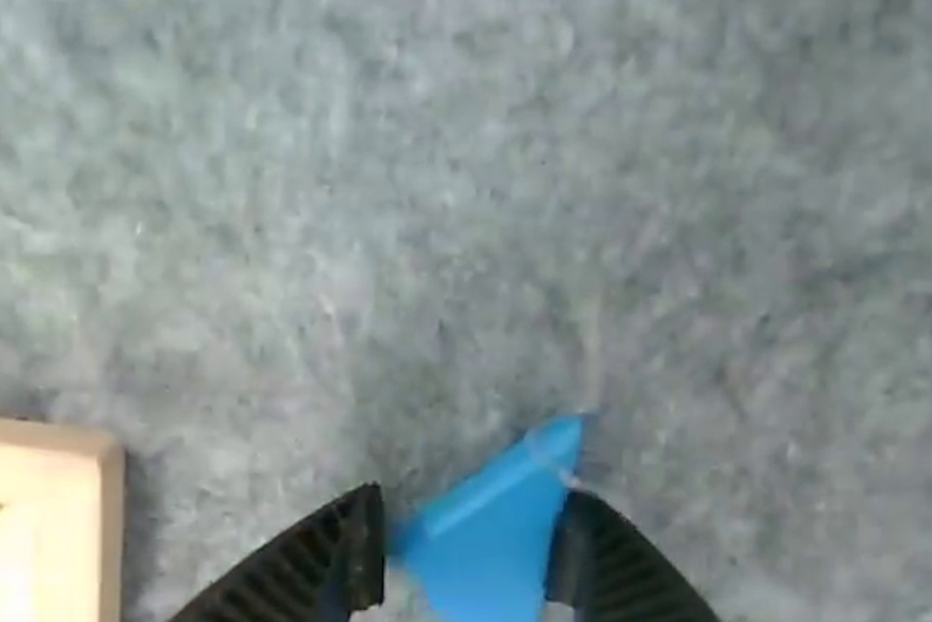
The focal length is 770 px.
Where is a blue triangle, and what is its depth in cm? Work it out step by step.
Location: (476, 546)
Opposite edges: (411, 522), (547, 554)
Size in the image = √((547 - 411)² + (554 - 522)²) = 140 px
Real size ≈ 2.2 cm
Depth = focal length × real size / size in the image = 770 × 2.2 / 140 = 12.1 cm
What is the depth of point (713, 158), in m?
0.106
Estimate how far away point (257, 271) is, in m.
0.112
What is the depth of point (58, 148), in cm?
10.7
